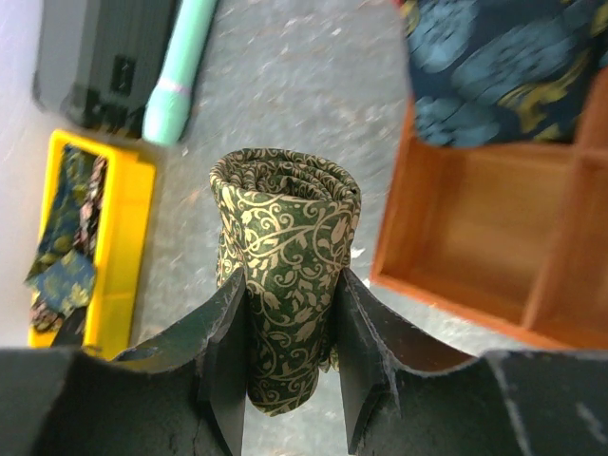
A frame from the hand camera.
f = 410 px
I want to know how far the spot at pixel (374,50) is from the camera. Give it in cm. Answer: Around 30.7 cm.
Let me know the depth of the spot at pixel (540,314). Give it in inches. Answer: It's 7.6 in away.
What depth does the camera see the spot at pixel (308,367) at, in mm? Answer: It's 130 mm away.
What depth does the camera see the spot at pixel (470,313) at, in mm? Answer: The camera is 207 mm from the spot at pixel (470,313).
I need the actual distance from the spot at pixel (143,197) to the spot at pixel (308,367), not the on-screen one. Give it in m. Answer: The distance is about 0.450 m.
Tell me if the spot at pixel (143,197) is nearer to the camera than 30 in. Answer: Yes.
